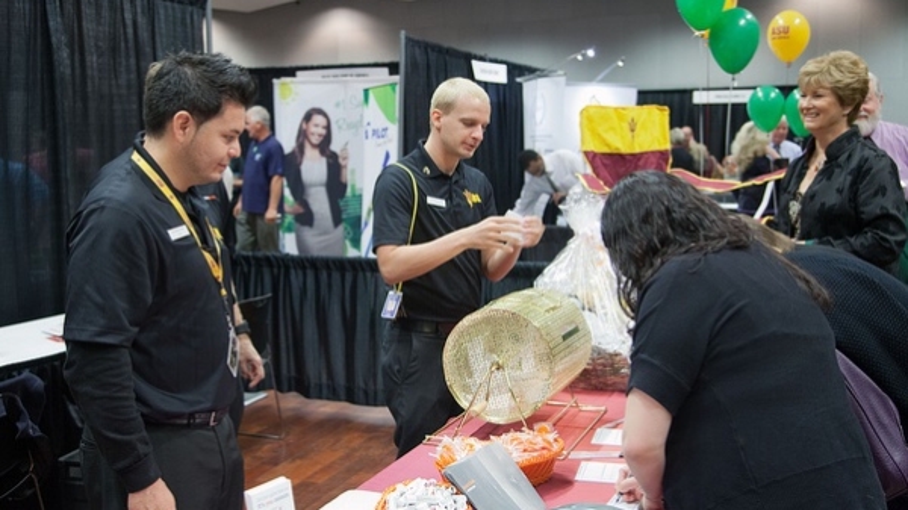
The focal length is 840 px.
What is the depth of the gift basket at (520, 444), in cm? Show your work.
Edge pixels: (436, 467), (564, 449)
Physical span ≈ 25.8 cm
Span in pixels = √((564 − 436)² + (467 − 449)²) = 129 px
Depth = focal length × physical span / span in pixels = 840 × 25.8 / 129 = 168.0 cm
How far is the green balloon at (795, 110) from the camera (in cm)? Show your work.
Edge pixels: (792, 90), (803, 138)
Physical span ≈ 40.4 cm
Span in pixels = √((803 − 792)² + (138 − 90)²) = 49 px
Depth = focal length × physical span / span in pixels = 840 × 40.4 / 49 = 692.6 cm
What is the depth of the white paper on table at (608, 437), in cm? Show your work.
Edge pixels: (592, 436), (622, 438)
Physical span ≈ 7.0 cm
Span in pixels = √((622 − 592)² + (438 − 436)²) = 30 px
Depth = focal length × physical span / span in pixels = 840 × 7.0 / 30 = 196.0 cm
